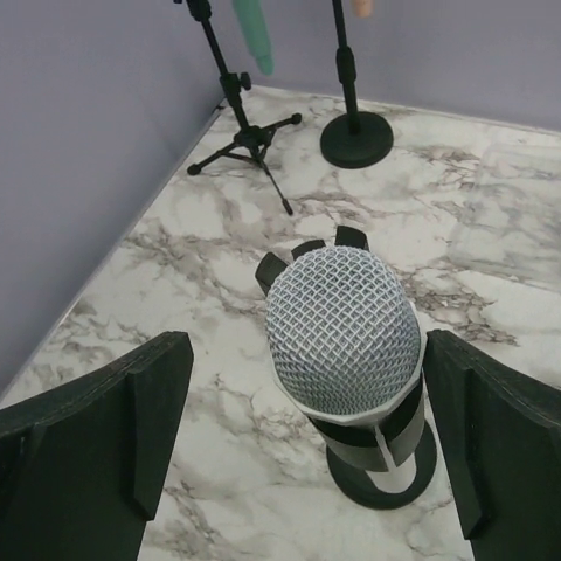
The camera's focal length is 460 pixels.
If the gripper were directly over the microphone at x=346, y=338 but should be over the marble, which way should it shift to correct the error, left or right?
left
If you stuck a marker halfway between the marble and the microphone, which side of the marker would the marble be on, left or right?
left
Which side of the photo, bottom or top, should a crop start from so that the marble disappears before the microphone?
bottom
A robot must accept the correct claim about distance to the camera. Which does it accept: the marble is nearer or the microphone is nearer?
the microphone is nearer
